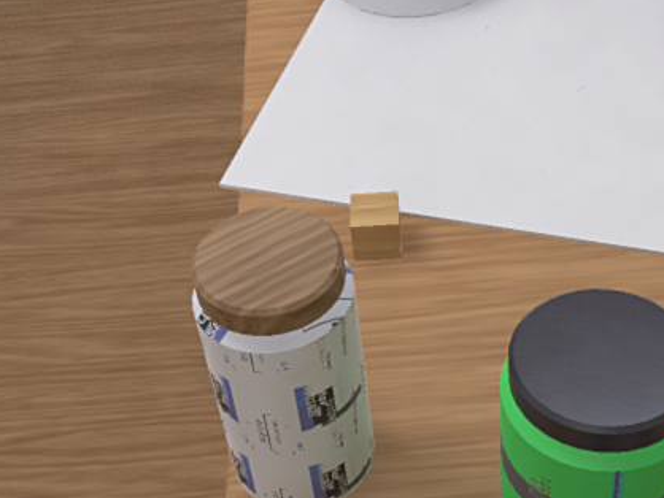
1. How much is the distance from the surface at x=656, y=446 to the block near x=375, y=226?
0.232 m
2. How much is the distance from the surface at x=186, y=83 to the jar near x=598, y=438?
1.669 m
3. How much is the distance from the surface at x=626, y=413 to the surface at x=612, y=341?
0.033 m
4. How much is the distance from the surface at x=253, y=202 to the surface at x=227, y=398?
0.215 m
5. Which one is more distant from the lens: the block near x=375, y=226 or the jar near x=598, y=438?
The block
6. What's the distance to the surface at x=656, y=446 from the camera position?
0.448 m
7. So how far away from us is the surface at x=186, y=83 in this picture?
2.039 m
